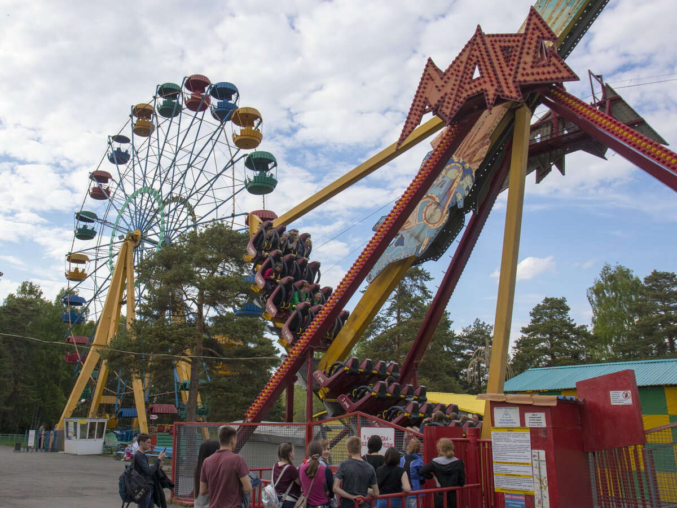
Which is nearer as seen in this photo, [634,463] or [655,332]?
[634,463]

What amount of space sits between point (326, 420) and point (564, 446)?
4690 mm

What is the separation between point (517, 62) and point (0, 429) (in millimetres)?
49659

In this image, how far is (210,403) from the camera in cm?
2920

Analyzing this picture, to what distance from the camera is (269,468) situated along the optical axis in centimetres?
1032

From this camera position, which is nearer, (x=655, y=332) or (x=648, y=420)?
(x=648, y=420)

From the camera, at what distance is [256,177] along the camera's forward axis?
3016 cm

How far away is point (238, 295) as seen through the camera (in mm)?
25094

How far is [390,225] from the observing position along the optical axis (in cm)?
1422

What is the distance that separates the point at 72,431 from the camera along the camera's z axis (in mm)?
27812

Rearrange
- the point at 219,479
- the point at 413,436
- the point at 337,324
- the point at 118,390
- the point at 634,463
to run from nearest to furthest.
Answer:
1. the point at 219,479
2. the point at 634,463
3. the point at 413,436
4. the point at 337,324
5. the point at 118,390

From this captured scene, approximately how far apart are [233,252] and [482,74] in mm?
16564

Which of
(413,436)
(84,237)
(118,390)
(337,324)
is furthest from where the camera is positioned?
(84,237)

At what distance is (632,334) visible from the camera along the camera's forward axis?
1406 inches

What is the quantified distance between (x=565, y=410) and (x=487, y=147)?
9799mm

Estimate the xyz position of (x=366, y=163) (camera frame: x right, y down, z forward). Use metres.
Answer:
(0.89, -2.80, 17.25)

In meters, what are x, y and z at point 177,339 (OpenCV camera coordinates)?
(-6.61, 3.52, 22.80)

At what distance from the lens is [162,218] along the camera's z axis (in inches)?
1216

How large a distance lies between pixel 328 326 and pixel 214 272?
1218 cm

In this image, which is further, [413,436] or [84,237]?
[84,237]

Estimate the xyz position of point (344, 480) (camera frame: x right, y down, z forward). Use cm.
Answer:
(5, 204, 501)

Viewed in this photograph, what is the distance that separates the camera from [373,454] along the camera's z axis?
5816mm

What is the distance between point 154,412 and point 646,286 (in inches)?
1326
